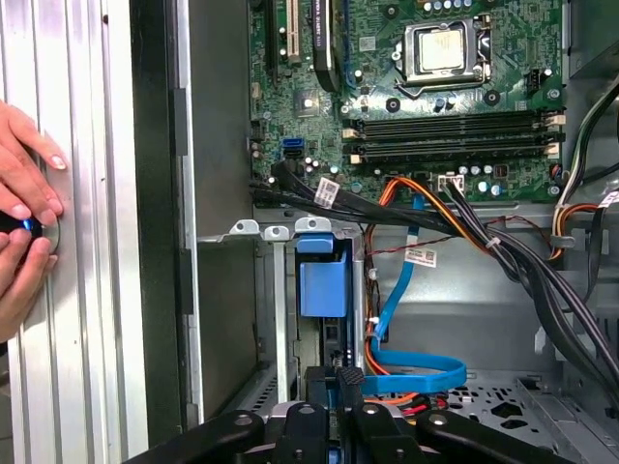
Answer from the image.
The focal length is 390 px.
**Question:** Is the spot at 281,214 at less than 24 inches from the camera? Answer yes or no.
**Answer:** yes

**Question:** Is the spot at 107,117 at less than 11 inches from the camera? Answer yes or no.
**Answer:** no

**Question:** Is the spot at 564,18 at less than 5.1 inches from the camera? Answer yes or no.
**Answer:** no

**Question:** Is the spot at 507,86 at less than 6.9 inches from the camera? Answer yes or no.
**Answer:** no

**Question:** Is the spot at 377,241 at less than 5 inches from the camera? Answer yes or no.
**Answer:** no

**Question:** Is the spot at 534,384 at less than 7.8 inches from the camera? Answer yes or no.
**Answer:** no

